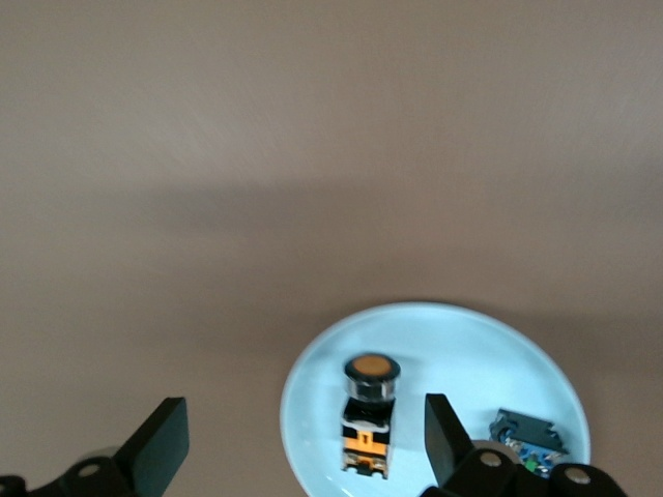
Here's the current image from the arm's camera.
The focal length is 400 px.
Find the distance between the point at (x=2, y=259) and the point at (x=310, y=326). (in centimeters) around 25.4 cm
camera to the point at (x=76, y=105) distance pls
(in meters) around 0.266 m
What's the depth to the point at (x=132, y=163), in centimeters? around 26.7 cm
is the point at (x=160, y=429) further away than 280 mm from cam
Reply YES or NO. NO
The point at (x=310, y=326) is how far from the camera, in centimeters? around 26.4 cm
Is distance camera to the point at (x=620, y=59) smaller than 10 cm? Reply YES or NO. NO
